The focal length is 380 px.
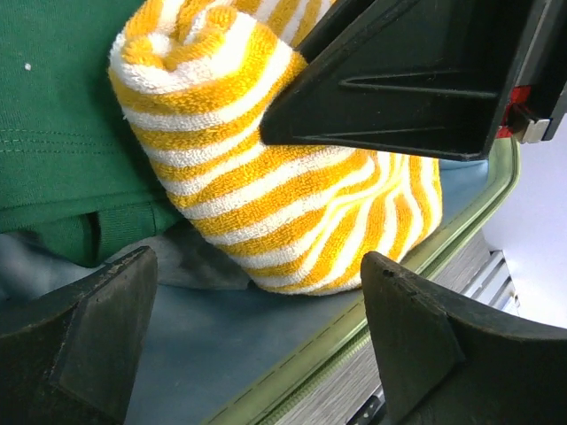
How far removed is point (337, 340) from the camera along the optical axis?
0.15 m

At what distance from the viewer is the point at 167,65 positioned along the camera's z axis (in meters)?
0.12

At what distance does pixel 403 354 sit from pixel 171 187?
0.323 ft

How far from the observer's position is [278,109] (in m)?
0.14

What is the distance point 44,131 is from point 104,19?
53mm

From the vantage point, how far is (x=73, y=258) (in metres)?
0.15

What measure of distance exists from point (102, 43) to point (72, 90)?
0.03 meters

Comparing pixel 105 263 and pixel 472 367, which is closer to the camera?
pixel 472 367

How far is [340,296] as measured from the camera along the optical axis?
181 millimetres

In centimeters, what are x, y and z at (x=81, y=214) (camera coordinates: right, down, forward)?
(-7.5, 0.1, 13.9)

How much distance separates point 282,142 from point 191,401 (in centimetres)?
9.7

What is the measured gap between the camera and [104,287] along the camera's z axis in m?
0.10

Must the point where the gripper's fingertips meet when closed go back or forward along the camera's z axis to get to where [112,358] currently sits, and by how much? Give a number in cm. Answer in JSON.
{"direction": "back", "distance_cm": 4.6}

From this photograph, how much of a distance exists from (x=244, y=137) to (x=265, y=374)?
0.283 feet

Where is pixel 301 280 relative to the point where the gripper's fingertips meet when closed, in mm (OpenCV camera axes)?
(18, 11, 19)

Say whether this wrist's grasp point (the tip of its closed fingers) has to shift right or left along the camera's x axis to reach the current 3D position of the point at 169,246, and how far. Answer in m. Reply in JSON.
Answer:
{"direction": "left", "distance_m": 0.048}

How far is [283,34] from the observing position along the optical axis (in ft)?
0.55

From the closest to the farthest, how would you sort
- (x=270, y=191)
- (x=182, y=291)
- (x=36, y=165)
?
1. (x=36, y=165)
2. (x=270, y=191)
3. (x=182, y=291)

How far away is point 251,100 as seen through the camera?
0.13 m

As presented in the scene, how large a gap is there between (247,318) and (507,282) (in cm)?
54.7

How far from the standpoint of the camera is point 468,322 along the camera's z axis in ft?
0.26

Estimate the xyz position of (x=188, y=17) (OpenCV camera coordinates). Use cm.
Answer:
(-3.3, -6.8, 13.1)

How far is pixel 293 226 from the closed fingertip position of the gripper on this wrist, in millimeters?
22

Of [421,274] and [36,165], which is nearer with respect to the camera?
[36,165]

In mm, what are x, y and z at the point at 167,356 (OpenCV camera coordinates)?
(-48, 60, 155)

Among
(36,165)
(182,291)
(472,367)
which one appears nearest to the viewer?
(472,367)
